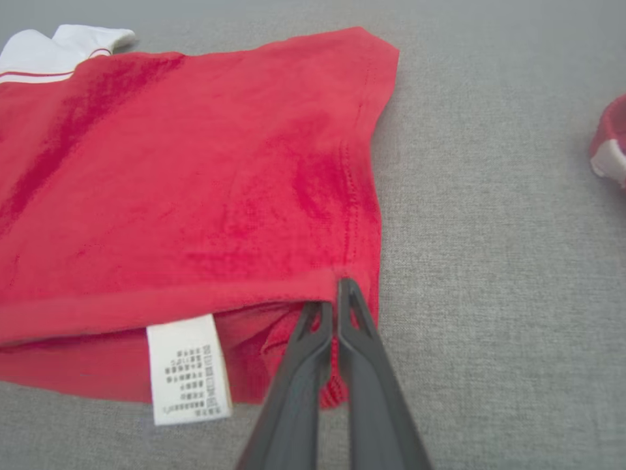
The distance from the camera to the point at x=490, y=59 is 8.3 inches.
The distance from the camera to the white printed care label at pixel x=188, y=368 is 3.8 inches.
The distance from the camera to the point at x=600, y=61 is 7.7 inches.
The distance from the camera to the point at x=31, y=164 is 8.7 inches.
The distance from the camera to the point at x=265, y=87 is 8.8 inches.
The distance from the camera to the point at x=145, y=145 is 8.7 inches.
